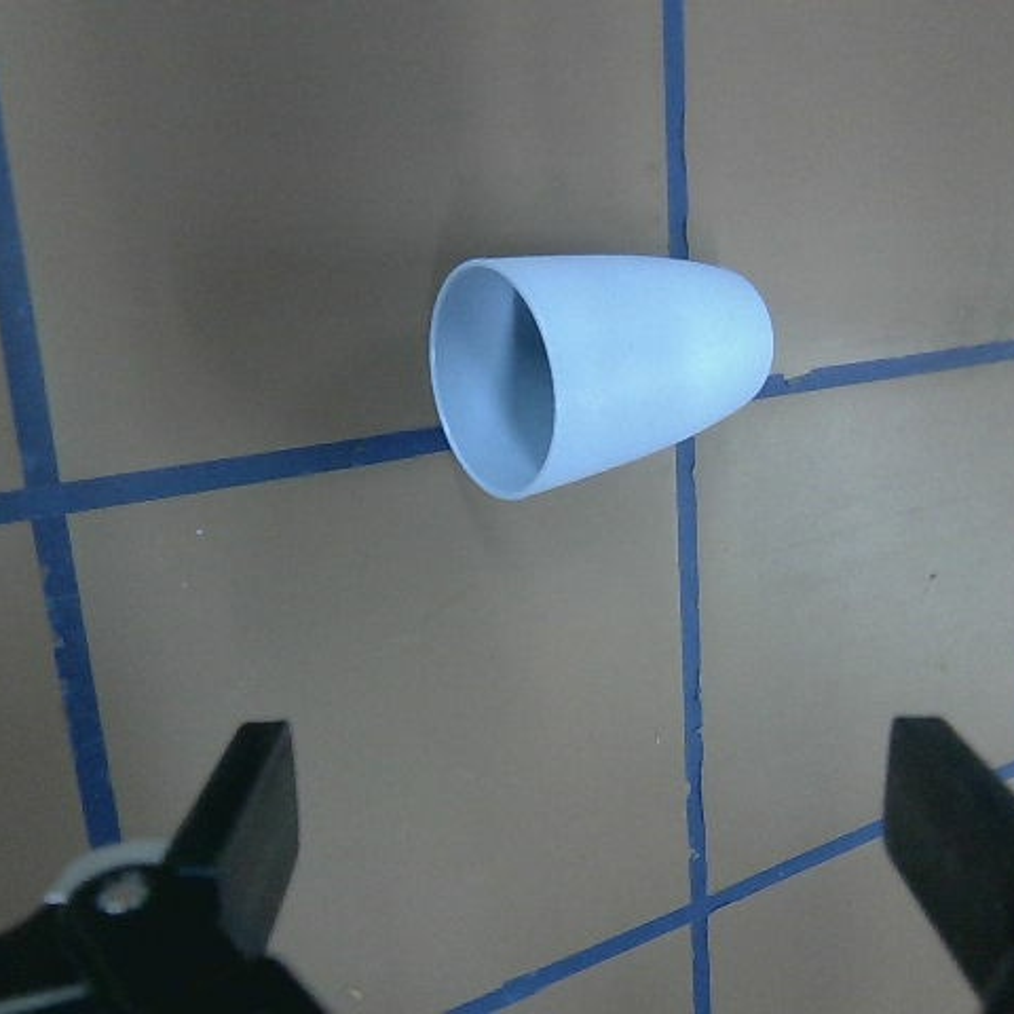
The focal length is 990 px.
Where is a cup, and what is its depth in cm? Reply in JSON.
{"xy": [577, 368], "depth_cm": 29.5}
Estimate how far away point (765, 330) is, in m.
0.351
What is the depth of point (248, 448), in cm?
33.1
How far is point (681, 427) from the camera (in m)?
0.336
